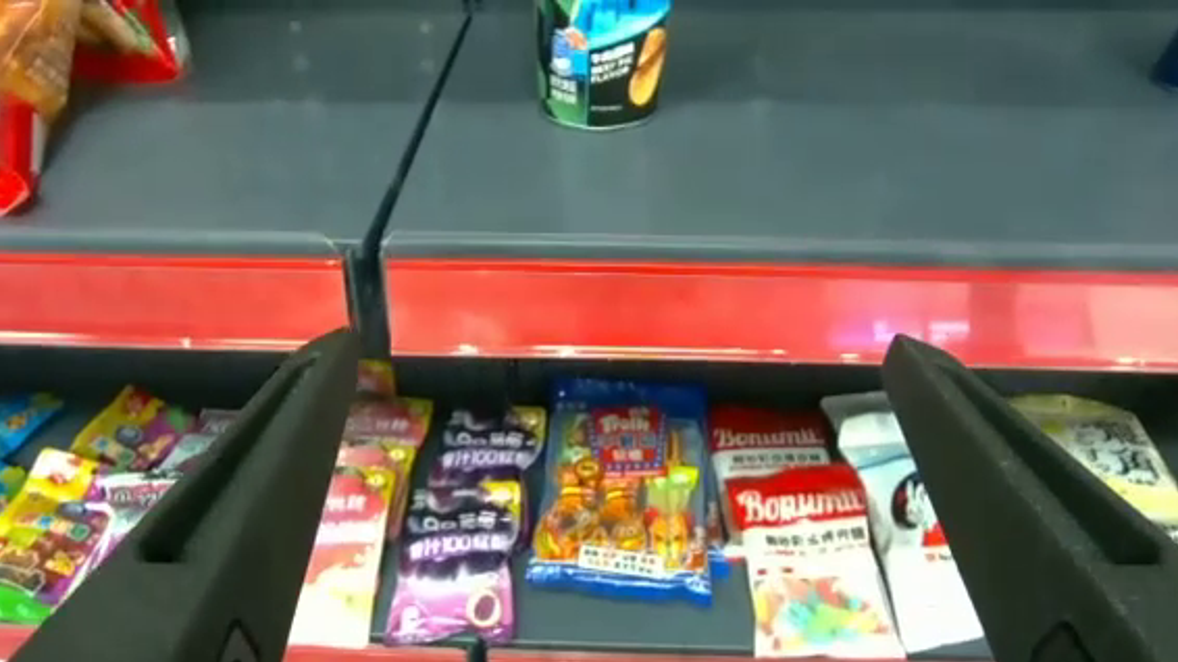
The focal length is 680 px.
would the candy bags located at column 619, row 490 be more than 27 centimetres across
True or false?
False

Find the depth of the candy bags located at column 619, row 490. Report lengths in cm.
63 centimetres or so.

